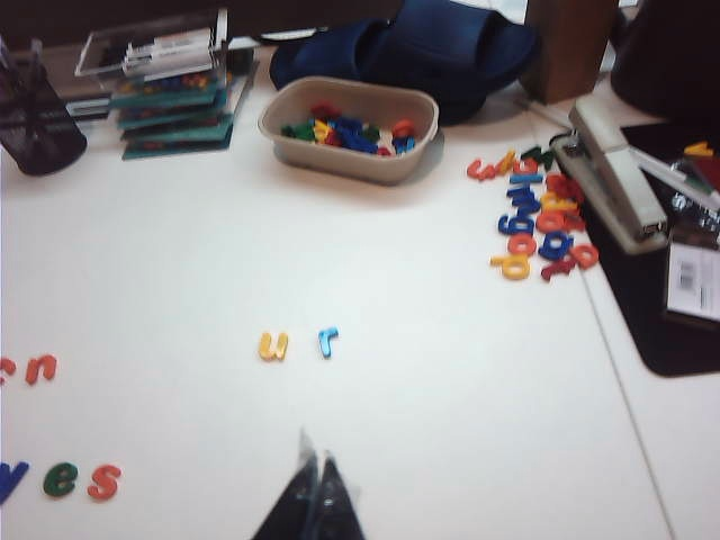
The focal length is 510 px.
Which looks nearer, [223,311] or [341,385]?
[341,385]

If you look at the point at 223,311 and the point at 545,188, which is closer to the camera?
the point at 223,311

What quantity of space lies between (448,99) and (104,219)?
391 mm

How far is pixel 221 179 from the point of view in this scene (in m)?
0.572

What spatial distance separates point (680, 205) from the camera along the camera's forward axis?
0.461 meters

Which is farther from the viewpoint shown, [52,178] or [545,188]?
[52,178]

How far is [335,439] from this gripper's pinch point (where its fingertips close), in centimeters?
29.4

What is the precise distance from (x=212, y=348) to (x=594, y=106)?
0.408 m

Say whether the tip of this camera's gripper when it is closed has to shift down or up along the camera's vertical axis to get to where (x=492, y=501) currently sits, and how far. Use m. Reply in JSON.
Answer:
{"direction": "down", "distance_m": 0.116}

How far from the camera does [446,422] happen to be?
0.375 m

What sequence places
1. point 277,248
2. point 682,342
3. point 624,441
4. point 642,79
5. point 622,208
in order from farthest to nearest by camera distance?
point 642,79
point 277,248
point 622,208
point 682,342
point 624,441

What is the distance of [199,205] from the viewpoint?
1.801ft

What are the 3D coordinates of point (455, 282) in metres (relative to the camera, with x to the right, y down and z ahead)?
(0.078, 0.013, 0.451)

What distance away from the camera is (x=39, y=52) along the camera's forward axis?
0.564 metres

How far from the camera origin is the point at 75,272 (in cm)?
50.6

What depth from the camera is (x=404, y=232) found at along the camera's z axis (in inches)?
19.47

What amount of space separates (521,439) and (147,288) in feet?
1.158

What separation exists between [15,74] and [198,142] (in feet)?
0.679

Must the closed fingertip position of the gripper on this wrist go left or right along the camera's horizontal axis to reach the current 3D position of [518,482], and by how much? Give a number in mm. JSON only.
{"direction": "right", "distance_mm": 111}

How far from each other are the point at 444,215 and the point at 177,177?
1.004 ft

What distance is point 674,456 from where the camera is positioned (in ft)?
1.131

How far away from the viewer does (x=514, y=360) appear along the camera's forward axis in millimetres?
400

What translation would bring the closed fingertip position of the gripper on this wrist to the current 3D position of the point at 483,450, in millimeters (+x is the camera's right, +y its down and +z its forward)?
(91, 91, 264)

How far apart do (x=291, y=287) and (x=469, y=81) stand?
28.2cm

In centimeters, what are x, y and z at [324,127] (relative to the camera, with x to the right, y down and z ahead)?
(-4.8, -16.2, 58.8)

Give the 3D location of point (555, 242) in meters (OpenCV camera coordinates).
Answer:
(0.172, -0.024, 0.467)

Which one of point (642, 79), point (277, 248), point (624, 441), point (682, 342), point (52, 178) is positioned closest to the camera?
point (624, 441)
